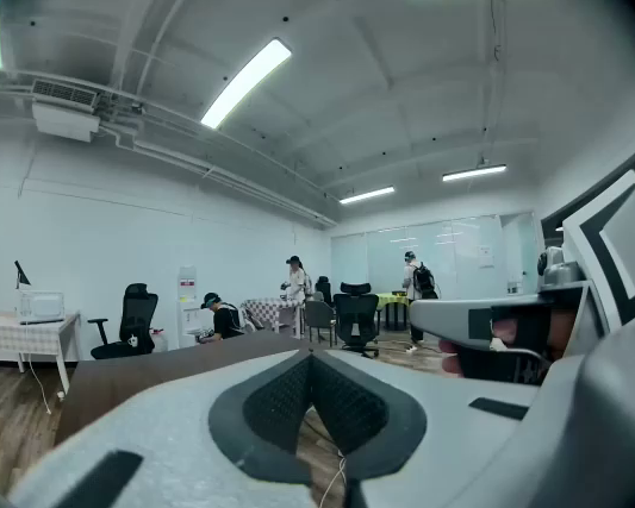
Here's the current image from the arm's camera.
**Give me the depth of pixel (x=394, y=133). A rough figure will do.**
2.9m

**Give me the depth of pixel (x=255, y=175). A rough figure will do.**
3.3m

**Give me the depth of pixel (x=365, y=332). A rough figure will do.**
2.0m

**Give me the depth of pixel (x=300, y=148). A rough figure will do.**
3.4m

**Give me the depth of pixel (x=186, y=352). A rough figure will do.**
0.8m

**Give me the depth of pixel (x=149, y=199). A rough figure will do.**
1.9m

